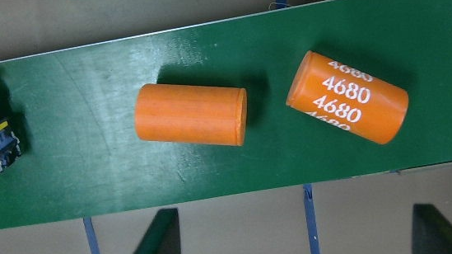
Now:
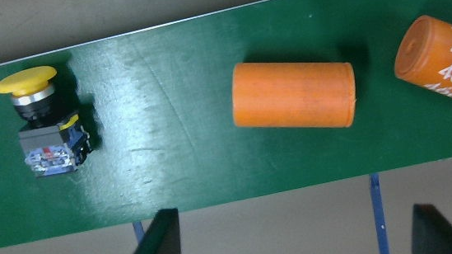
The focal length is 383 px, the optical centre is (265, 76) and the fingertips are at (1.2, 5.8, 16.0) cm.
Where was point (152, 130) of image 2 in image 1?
[76, 139]
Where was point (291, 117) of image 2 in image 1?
[185, 134]
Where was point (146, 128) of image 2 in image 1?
[71, 137]
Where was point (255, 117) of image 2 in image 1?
[154, 133]
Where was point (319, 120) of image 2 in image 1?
[211, 139]
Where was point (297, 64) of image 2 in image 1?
[197, 87]
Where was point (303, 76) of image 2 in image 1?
[198, 98]
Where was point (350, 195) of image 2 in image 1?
[283, 207]
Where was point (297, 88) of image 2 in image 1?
[191, 109]
